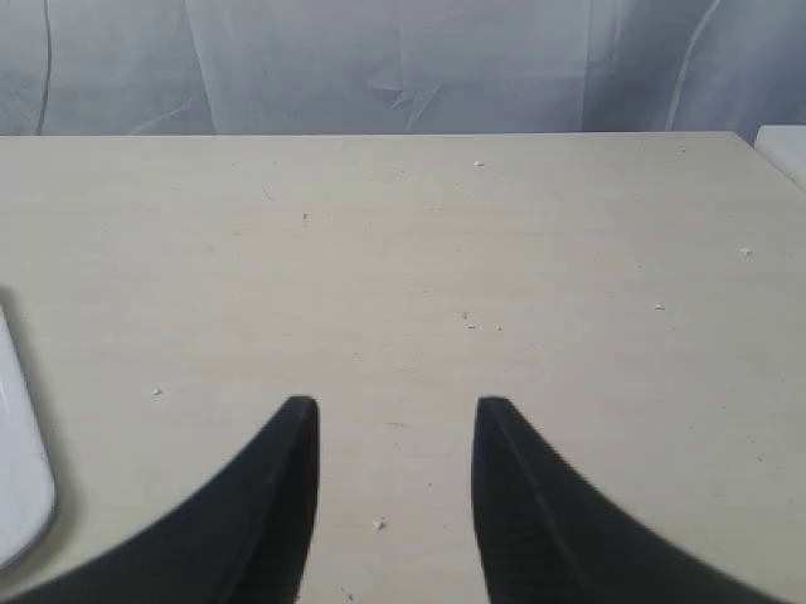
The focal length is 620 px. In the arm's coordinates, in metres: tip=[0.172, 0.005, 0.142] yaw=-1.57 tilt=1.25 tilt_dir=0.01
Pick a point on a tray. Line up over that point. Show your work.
Tray: pixel (19, 478)
Where the gripper would land: below the picture
Error right in the picture ≈ -0.190 m
Error up in the picture ≈ 0.105 m
Picture right, in the arm's axes = (cos(yaw), sin(yaw)) = (cos(-1.57), sin(-1.57)) = (0.001, -1.000)
Picture up, in the arm's axes = (-sin(yaw), cos(yaw)) = (1.000, 0.001)
Move = error right × picture right + error up × picture up = -0.190 × (0.001, -1.000) + 0.105 × (1.000, 0.001) = (0.105, 0.190) m
Target = tip + move = (0.172, 0.005) + (0.105, 0.190) = (0.277, 0.195) m
Length of the move = √(0.105² + 0.190²) = 0.217 m
Lined up before the move (within 0.02 m)? 0.217 ≥ 0.02, so no
